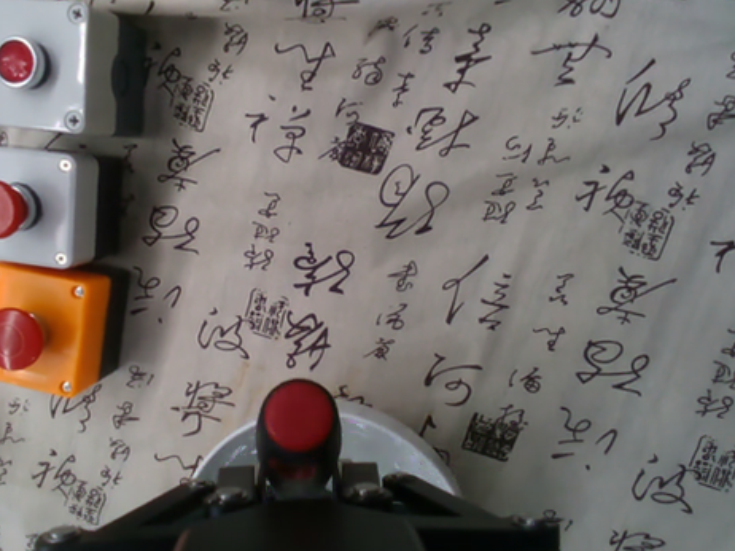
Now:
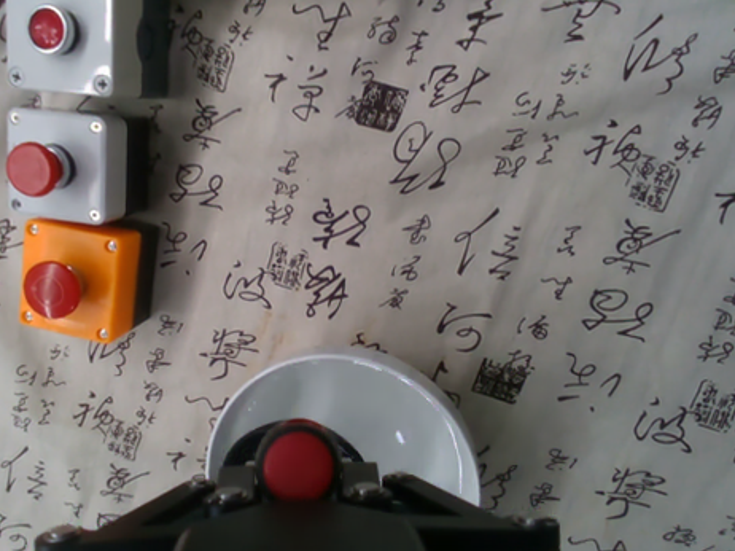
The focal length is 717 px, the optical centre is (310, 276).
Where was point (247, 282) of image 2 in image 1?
[223, 331]
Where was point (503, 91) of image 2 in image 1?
[492, 135]
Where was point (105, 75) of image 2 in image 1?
[77, 111]
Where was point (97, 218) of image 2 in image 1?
[64, 262]
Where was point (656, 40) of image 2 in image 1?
[648, 85]
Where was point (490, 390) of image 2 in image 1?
[481, 447]
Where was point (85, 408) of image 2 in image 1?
[45, 467]
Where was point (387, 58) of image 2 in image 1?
[372, 99]
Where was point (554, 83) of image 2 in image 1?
[545, 127]
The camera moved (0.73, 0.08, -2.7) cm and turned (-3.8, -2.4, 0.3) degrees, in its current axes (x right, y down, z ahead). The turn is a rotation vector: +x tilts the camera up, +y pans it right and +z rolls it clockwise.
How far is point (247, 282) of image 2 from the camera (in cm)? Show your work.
Same point in image 1: (223, 331)
Lens distortion: small
With the camera's turn undone = (223, 331) rotated by (3.8, 2.4, -0.3) degrees = (254, 284)
Shift in x = 254 - 247 = 7 px, too small to triangulate
Depth by eye ~ 54.2 cm
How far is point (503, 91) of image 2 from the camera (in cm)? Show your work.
Same point in image 1: (492, 135)
Lens distortion: small
With the camera's turn undone = (492, 135) rotated by (3.8, 2.4, -0.3) degrees = (527, 82)
Shift in x = 527 - 503 = 24 px
Pixels from centre = 527 - 310 = 217 px
Depth = (focal length * move right - pixels from centre * move ahead) / shift = (717 * 0.73 - 217 * (-2.7)) / 24 = (523.41 - (-585.9)) / 24 = 1109.31 / 24 = 46.2 cm
